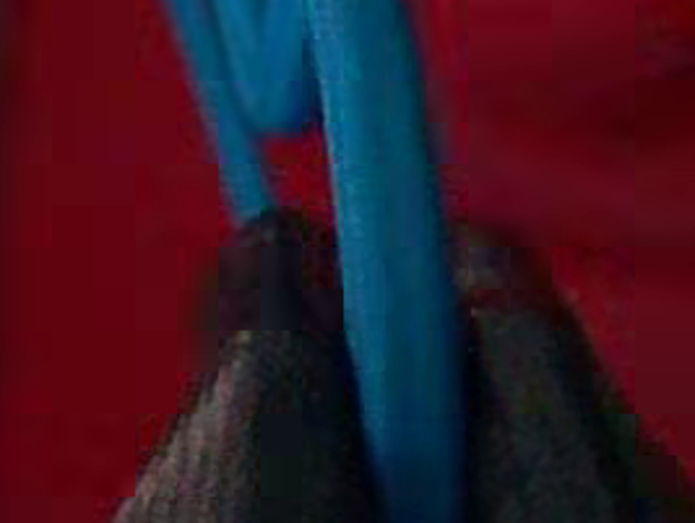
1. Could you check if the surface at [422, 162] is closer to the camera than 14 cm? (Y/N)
Y
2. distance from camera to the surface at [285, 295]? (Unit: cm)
That's 7.3 cm.
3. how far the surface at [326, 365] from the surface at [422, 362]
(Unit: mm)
My estimate is 6 mm.
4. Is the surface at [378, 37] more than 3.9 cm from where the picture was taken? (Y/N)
Y
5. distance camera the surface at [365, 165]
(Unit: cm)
7.3 cm from the camera.
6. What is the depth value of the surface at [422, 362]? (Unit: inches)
Around 2.7 in.
